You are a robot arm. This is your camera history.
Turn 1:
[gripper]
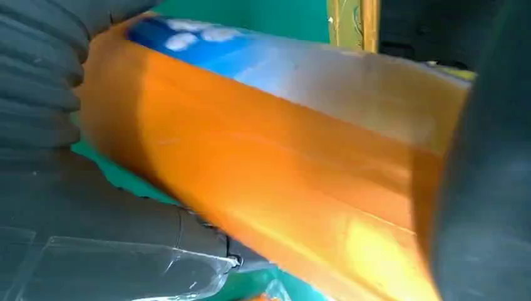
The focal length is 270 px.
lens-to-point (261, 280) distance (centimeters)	41.5
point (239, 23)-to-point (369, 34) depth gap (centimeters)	5.5
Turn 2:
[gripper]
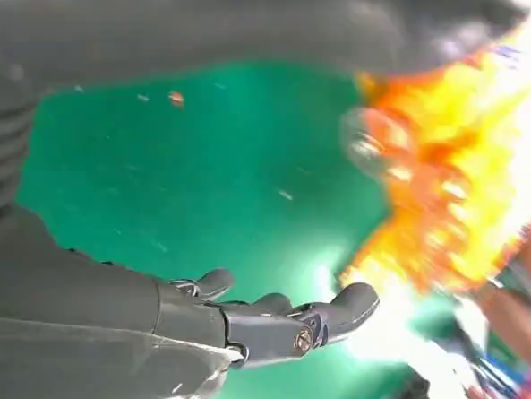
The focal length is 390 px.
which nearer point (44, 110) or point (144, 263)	point (44, 110)
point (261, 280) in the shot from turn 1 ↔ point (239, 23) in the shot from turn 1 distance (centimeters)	36.1
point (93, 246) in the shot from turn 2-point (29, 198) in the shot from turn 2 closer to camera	point (29, 198) in the shot from turn 2
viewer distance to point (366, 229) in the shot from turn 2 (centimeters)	47.1
